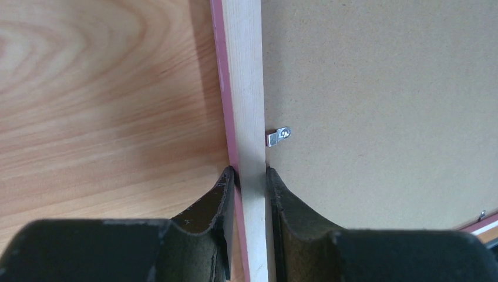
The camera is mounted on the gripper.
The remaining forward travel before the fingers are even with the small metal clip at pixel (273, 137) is 1.5 centimeters.
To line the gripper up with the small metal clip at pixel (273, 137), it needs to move 1.3 centimeters to the right.
